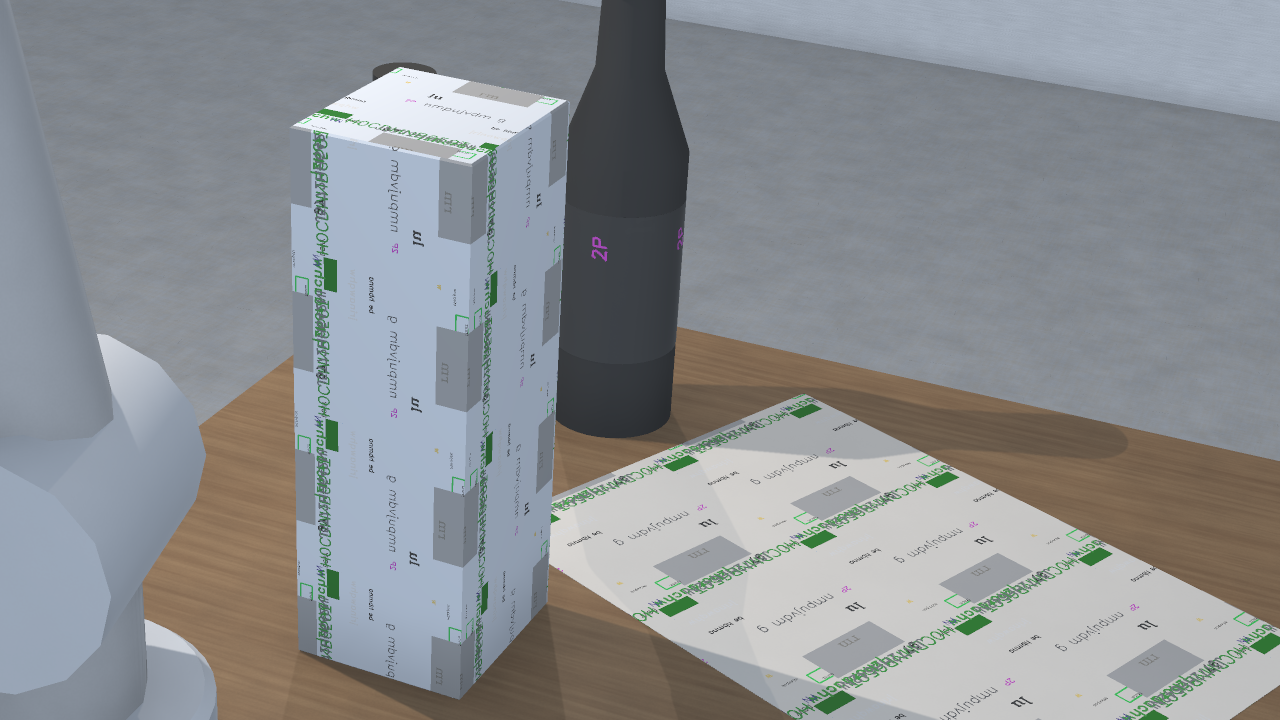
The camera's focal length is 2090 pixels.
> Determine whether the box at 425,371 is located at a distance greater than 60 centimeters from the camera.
yes
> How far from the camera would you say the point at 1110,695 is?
approx. 83.9 centimeters
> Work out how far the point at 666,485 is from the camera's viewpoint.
approx. 97.1 centimeters
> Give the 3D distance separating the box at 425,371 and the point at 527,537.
approx. 11.2 centimeters
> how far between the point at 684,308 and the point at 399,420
approx. 184.7 centimeters
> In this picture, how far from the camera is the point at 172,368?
approx. 238.1 centimeters
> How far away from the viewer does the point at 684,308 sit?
approx. 260.8 centimeters
